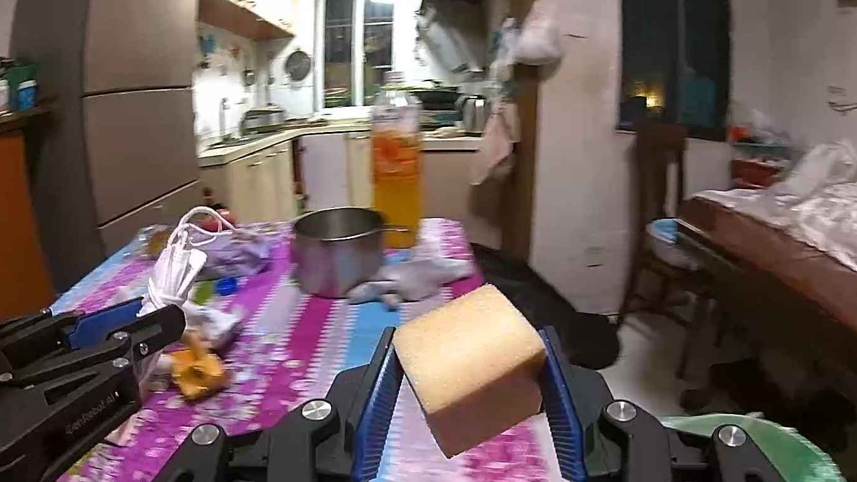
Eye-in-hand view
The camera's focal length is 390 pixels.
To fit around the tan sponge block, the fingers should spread 3.7 centimetres.
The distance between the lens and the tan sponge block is 10.1 centimetres.
